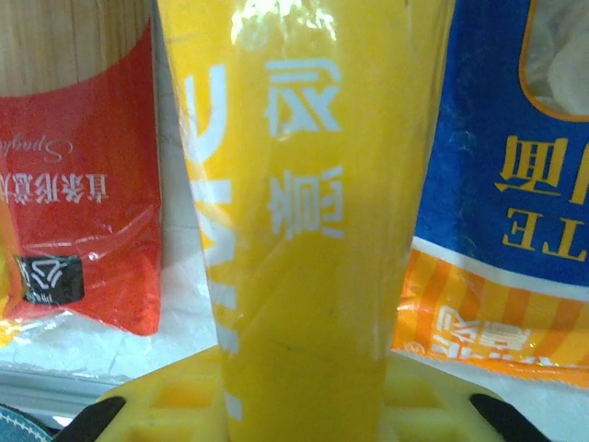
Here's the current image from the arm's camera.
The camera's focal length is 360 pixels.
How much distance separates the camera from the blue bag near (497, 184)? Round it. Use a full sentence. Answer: Relative to the camera, the blue bag near (497, 184) sits at a depth of 11 cm.
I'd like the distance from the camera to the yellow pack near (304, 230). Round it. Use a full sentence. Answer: The camera depth at the yellow pack near (304, 230) is 5 cm.
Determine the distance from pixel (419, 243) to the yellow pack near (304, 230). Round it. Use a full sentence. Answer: Measured in 3D, the distance from pixel (419, 243) to the yellow pack near (304, 230) is 9 cm.
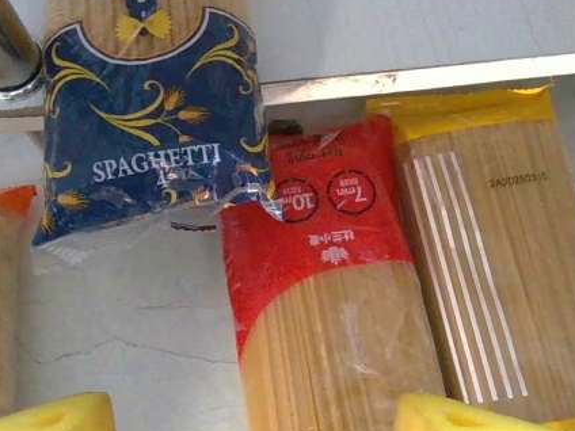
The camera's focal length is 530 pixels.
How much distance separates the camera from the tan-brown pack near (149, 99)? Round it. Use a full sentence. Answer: Relative to the camera, the tan-brown pack near (149, 99) sits at a depth of 17 cm.
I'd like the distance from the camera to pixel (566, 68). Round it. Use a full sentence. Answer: The camera depth at pixel (566, 68) is 23 cm.
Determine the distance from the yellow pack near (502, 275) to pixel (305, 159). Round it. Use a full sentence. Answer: Measured in 3D, the distance from the yellow pack near (502, 275) to pixel (305, 159) is 10 cm.
